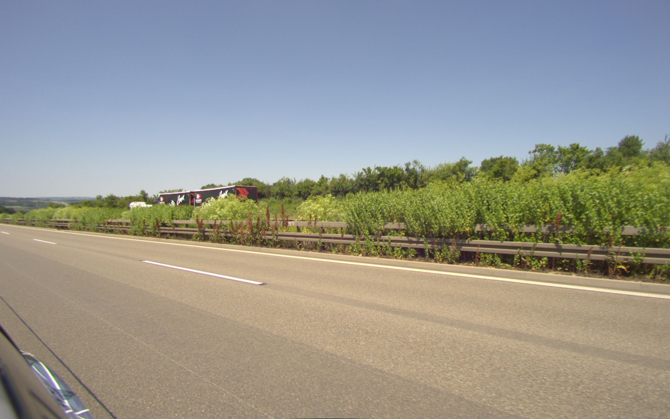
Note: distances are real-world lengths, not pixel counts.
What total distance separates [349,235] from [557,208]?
6.20m

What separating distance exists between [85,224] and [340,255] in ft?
98.3

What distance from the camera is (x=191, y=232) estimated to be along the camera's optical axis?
61.9 feet

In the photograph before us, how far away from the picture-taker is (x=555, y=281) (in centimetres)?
751

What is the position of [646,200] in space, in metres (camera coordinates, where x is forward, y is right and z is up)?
(7.23, 6.59, 0.15)

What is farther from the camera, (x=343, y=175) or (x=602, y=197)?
(x=343, y=175)

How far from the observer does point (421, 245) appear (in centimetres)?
1017

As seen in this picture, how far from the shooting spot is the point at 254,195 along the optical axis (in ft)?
104

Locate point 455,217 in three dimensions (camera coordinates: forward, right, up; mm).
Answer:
(9341, 3383, -230)

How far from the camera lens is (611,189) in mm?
7531

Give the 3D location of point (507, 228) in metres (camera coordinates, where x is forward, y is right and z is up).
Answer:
(8.73, 4.47, -0.50)

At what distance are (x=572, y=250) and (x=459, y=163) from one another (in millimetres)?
28906

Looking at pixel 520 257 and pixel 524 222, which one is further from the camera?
pixel 520 257

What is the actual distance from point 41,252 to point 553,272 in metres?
18.8

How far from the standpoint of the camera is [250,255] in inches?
519

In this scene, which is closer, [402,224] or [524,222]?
[524,222]

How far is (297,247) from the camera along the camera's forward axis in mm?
13355

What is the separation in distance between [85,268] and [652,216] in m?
14.0

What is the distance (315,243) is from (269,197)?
20413 millimetres

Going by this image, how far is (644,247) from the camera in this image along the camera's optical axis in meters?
7.19

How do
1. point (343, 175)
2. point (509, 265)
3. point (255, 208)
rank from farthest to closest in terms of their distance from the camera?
point (343, 175)
point (255, 208)
point (509, 265)

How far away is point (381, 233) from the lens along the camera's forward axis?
10885 millimetres

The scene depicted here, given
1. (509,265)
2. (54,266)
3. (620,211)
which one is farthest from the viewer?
(54,266)
